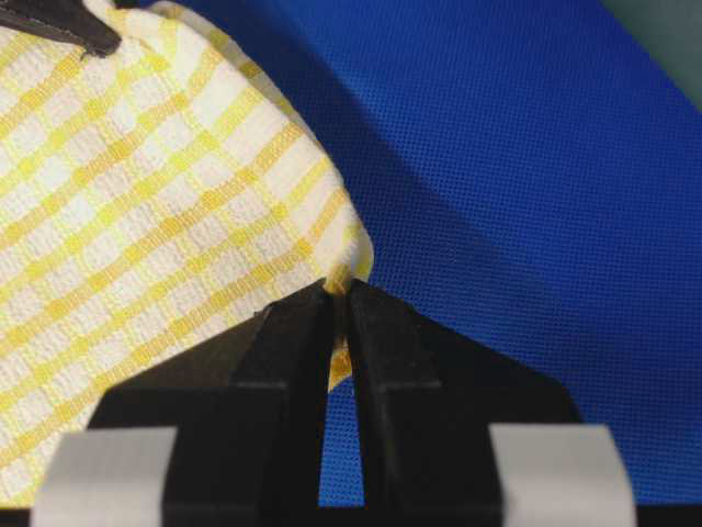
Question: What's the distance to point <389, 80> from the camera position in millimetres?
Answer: About 223 millimetres.

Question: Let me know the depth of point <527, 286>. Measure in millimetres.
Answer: About 207 millimetres.

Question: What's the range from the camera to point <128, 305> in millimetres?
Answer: About 193 millimetres.

